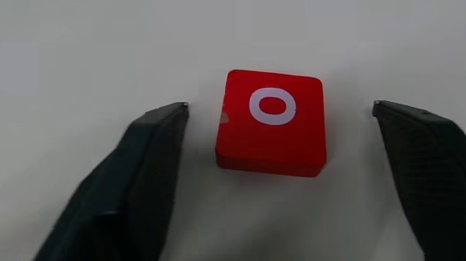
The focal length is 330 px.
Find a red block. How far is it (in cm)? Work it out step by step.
Position in the image: (272, 123)
Endpoints: (220, 117), (324, 128)
Apparent span = √((324 - 220)² + (128 - 117)²) = 105 px
Actual span ≈ 3.0 cm
Distance from the camera = focal length × actual span / apparent span = 330 × 3.0 / 105 = 9.4 cm
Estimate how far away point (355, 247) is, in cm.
8.6
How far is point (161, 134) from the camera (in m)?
0.07
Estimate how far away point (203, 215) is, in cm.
8.8
